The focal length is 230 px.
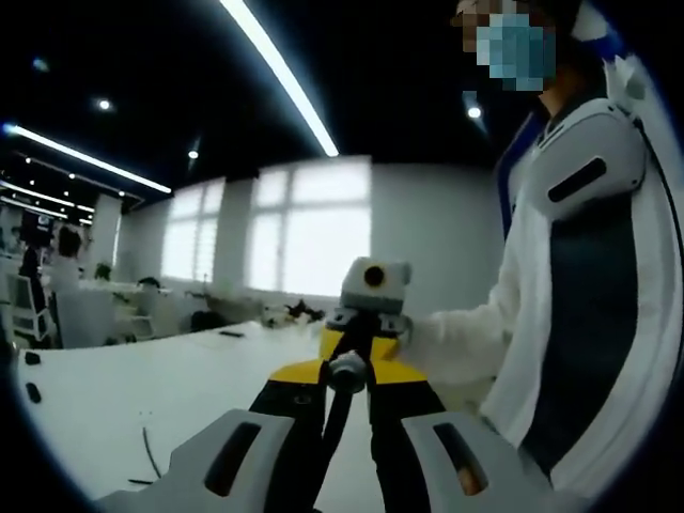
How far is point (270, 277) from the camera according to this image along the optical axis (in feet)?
8.953

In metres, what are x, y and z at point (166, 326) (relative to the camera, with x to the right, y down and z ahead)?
(-2.159, 0.823, 2.010)

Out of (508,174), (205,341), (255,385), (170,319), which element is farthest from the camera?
(170,319)

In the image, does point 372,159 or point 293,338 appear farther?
point 372,159

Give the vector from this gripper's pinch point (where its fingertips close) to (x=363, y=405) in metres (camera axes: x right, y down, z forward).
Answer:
(0.056, 0.407, 0.491)

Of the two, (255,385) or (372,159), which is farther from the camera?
(372,159)

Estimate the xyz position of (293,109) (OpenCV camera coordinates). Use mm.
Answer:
(-580, -1668, 2097)

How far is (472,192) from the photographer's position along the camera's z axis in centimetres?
227.8

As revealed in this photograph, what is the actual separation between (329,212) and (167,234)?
123.98 inches

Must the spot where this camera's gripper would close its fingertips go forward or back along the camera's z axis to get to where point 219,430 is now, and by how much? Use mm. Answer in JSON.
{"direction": "back", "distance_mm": 72}

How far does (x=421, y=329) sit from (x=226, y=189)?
3.525 m

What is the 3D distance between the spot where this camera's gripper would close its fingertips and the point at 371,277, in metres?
0.163

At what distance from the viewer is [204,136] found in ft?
7.678

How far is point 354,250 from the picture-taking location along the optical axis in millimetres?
2547

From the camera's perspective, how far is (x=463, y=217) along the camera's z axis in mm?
2287

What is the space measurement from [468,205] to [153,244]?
5.324m

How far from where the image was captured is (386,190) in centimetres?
251.4

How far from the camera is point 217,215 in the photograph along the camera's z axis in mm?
3002

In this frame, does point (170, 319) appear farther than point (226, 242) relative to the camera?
No

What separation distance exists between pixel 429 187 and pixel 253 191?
90.93 inches

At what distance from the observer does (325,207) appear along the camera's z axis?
2663mm

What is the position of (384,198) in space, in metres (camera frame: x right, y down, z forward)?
(0.449, -0.690, 2.514)

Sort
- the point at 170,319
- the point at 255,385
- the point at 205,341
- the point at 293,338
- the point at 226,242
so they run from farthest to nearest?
the point at 226,242 > the point at 170,319 > the point at 293,338 > the point at 205,341 > the point at 255,385

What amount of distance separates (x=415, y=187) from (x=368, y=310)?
247.1 cm

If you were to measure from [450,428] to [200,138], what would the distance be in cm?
355.2

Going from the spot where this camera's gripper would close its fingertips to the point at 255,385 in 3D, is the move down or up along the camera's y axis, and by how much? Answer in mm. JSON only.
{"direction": "down", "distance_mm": 396}

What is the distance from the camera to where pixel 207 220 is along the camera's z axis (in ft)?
9.950
